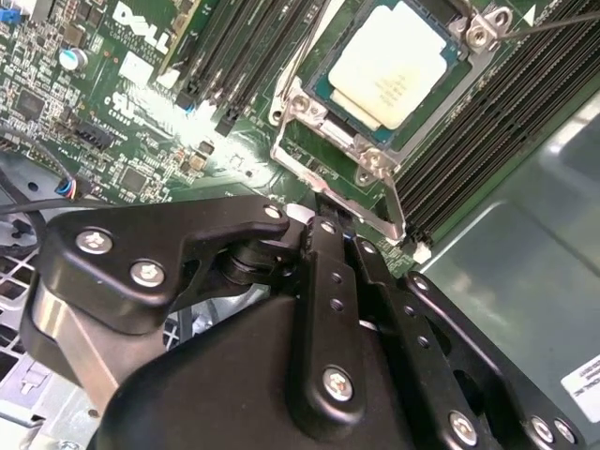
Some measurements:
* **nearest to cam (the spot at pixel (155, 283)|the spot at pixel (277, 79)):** the spot at pixel (155, 283)
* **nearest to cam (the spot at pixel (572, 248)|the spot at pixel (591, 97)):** the spot at pixel (572, 248)
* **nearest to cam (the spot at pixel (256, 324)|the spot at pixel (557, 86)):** the spot at pixel (256, 324)
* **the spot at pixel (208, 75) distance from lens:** 17.2 cm
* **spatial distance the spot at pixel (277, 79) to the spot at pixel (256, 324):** 13.5 cm
